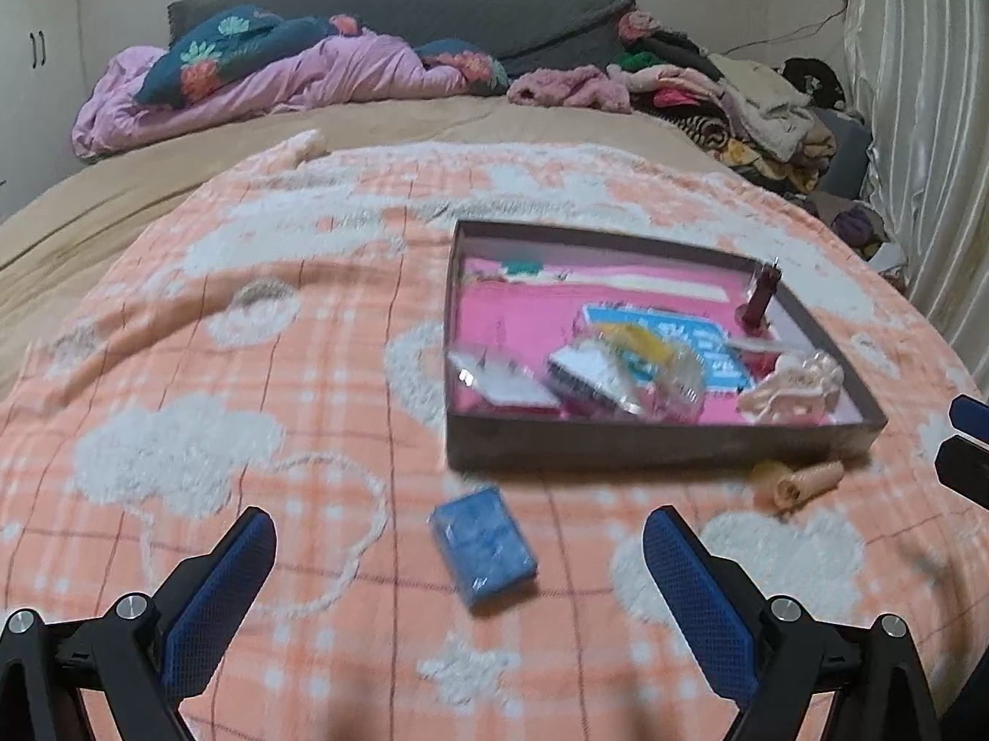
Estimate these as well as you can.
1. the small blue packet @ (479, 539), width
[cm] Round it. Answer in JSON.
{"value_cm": 3}
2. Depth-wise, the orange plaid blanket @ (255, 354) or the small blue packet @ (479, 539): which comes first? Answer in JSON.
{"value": "small blue packet"}
